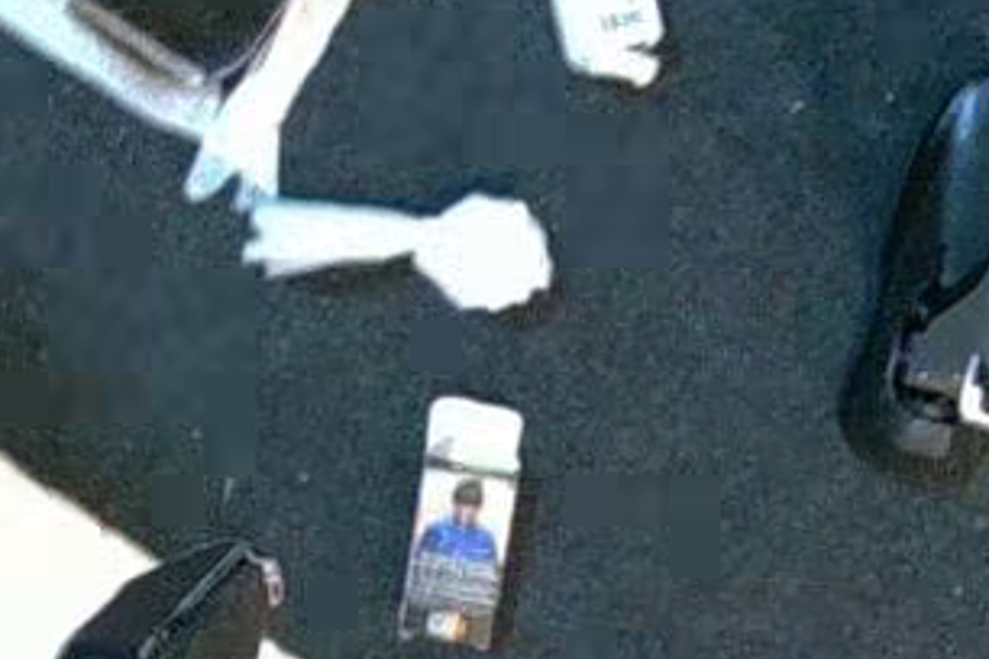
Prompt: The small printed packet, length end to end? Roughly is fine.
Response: 12 cm

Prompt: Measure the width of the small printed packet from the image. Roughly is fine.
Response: 5 cm

